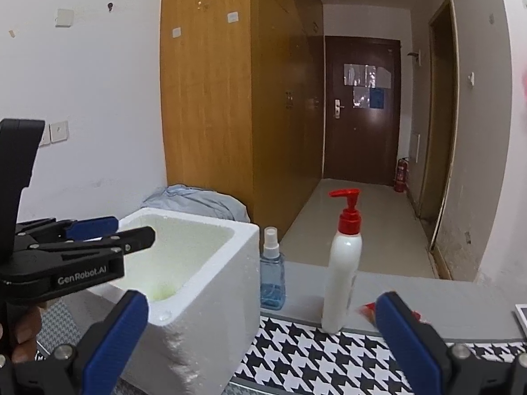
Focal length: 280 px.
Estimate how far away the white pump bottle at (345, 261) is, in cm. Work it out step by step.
True size: about 3.8 cm
Edges: (328, 260), (359, 262)
Size in pixels = sqrt((359 - 328)^2 + (262 - 260)^2) = 31 px
Distance = focal length * true size / size in pixels = 280 * 3.8 / 31 = 34.3 cm
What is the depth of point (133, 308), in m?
0.094
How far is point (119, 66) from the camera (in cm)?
112.0
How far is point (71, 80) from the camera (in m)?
0.889
